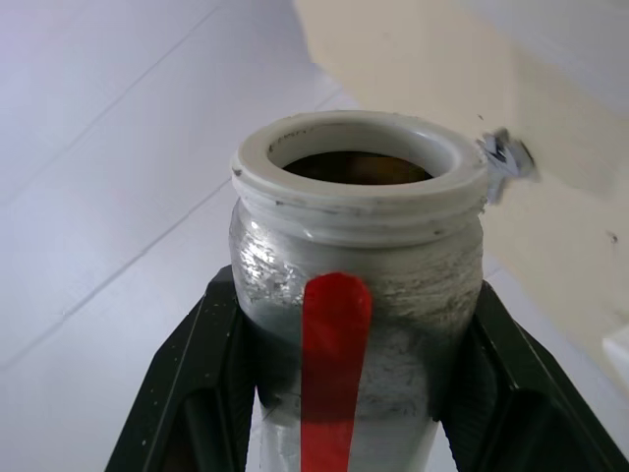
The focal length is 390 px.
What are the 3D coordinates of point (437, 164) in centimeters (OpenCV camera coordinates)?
(2.2, -1.3, 6.9)

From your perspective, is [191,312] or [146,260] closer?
[191,312]

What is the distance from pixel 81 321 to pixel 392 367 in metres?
0.72

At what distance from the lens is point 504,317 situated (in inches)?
2.75

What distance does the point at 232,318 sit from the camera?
0.07m

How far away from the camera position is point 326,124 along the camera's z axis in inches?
2.79

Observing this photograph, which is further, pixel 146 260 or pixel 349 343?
pixel 146 260

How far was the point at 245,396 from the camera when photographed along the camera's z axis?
0.07 m

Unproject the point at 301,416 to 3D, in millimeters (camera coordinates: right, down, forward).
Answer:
(-2, 33, 70)

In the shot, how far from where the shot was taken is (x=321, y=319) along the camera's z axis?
5.8 cm

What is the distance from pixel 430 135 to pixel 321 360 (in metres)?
0.04

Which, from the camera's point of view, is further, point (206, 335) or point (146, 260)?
point (146, 260)

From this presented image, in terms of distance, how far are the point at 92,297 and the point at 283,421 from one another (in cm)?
68.2

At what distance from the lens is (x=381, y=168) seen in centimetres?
7.5

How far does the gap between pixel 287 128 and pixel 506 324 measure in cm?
5.2

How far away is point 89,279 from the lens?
65.4cm

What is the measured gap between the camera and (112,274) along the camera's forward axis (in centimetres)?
64.5

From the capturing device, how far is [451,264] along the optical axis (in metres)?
0.06

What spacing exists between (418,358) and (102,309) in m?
0.69

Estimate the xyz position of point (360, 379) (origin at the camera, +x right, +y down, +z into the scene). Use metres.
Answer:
(0.007, 0.023, 0.063)

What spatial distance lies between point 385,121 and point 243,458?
6.8 centimetres
